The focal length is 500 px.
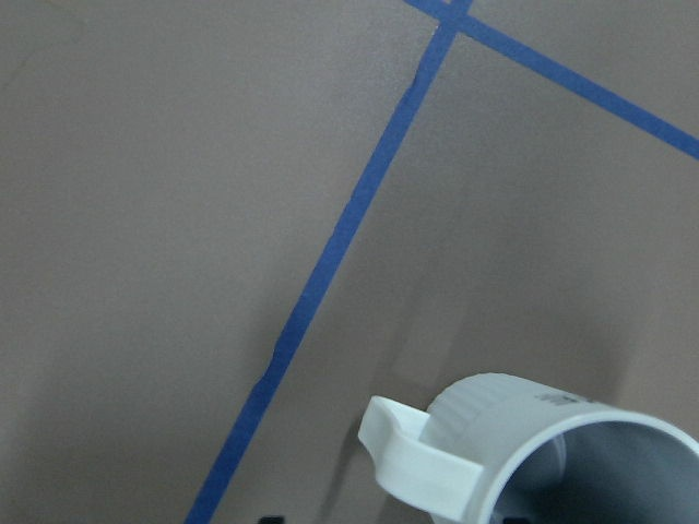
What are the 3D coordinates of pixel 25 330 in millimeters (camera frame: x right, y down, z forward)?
(-144, 31, 224)

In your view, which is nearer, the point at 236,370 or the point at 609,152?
the point at 236,370

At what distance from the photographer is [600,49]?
260mm

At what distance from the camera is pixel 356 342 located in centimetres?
23.7

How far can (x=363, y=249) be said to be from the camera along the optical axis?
0.241m

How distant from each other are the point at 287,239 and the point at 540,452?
154 millimetres

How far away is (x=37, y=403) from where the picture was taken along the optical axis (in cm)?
22.2

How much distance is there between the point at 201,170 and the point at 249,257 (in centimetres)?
4.6

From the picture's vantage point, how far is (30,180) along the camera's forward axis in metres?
0.229

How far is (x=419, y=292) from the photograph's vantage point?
0.242 m

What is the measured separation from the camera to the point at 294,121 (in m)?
0.242

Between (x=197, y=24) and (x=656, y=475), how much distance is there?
0.893ft

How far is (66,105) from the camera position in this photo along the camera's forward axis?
0.233 metres

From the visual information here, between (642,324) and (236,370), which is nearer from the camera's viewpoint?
(236,370)

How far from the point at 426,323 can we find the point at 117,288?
0.143 m

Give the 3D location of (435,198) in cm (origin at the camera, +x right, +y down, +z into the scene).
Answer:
(4.1, -3.0, 24.6)

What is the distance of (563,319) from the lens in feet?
0.812

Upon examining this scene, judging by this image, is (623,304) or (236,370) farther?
(623,304)

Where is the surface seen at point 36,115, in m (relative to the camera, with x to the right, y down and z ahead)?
(-0.144, -0.067, 0.231)

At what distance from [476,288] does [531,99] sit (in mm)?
100

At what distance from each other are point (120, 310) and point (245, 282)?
0.057 meters
